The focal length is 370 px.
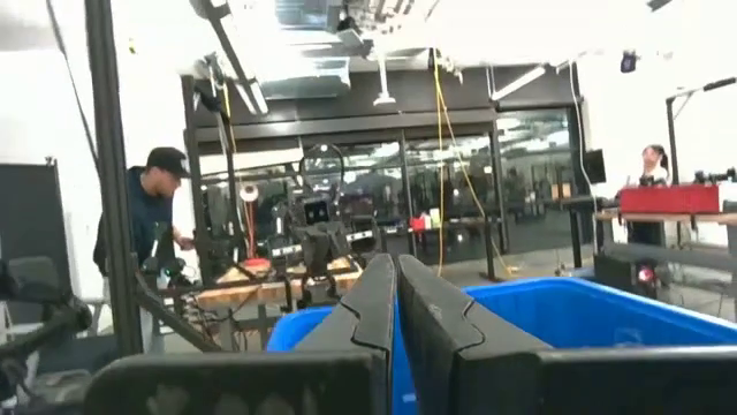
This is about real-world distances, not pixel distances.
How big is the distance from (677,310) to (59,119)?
14.251 ft

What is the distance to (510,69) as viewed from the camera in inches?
209.69

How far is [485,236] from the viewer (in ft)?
15.837

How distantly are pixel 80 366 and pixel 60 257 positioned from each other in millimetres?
1113

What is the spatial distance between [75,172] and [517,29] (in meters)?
4.585

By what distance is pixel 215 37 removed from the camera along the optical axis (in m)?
2.427

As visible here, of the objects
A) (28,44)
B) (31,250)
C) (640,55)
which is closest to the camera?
(31,250)

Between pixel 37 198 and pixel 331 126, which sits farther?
pixel 331 126

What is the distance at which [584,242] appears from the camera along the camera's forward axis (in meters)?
4.144

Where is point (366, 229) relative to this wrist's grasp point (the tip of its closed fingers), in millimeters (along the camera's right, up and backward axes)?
(-9, -24, -539)

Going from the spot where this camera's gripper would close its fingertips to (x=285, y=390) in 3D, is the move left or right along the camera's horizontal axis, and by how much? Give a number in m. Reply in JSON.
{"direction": "left", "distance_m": 0.018}

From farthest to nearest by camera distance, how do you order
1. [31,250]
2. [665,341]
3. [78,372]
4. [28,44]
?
1. [28,44]
2. [31,250]
3. [78,372]
4. [665,341]

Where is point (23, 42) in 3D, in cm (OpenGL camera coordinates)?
(-290.2, 138.2, -315.4)

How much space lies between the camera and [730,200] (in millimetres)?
2853

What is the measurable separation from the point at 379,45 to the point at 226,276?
3010 millimetres

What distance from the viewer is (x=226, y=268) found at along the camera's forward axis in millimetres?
2015

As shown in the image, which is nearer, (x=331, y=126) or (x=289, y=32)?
(x=289, y=32)

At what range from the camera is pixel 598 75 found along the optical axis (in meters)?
5.169

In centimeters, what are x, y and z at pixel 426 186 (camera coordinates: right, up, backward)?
(83.9, 26.7, -521.8)

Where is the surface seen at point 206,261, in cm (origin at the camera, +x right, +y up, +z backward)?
(-81.6, -28.5, -191.5)

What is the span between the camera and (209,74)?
4.928 metres

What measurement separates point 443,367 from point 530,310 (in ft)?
1.802

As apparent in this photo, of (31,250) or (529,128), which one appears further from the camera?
(529,128)

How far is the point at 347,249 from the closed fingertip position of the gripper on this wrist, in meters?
0.504

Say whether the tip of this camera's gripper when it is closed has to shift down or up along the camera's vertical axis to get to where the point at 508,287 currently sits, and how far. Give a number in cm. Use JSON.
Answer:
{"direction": "down", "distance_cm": 10.3}

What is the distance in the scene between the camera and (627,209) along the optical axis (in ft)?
10.396

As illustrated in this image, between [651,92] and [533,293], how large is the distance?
17.695ft
